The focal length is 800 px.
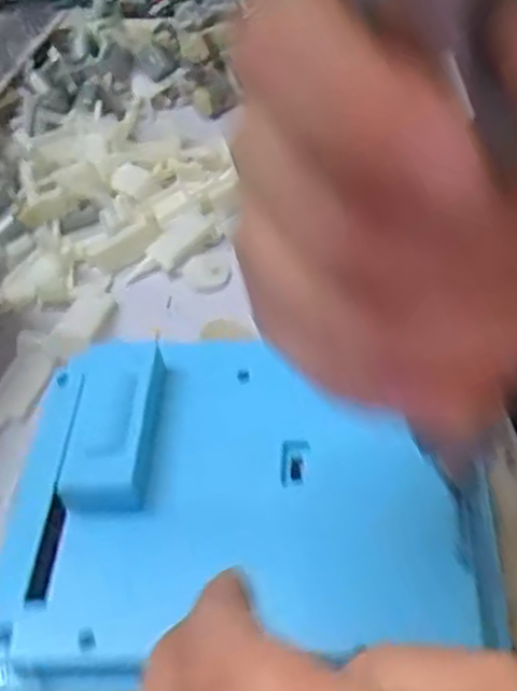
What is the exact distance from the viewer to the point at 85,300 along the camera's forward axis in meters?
0.42

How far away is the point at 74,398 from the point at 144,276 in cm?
14.8

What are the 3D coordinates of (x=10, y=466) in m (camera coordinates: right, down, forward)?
(-0.106, 0.051, 0.359)

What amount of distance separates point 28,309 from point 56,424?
14.1cm

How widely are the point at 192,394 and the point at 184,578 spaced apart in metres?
0.07

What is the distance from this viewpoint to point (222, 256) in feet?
1.43

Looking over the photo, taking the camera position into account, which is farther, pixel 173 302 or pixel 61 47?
pixel 61 47

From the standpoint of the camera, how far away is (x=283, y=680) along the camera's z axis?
0.537ft

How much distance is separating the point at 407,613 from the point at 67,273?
268 millimetres

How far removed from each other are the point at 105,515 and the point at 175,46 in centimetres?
37.8

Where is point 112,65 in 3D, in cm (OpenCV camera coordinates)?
(-9.9, -19.1, 54.3)

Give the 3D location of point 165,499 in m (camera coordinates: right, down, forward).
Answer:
(-0.030, 0.051, 0.274)

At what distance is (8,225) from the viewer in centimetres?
44.0

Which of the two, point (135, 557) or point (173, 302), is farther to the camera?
point (173, 302)

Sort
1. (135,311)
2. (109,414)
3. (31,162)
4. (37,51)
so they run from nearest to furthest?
(109,414), (135,311), (31,162), (37,51)

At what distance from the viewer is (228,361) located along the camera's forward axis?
0.31m

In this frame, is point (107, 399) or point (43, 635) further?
point (107, 399)

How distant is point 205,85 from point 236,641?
434 millimetres

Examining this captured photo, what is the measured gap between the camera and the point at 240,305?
41.9 centimetres

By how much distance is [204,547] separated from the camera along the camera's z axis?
0.865ft

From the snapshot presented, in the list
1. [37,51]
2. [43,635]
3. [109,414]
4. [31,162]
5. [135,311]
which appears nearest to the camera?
[43,635]

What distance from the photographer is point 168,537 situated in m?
0.27

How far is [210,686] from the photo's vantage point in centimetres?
17.1
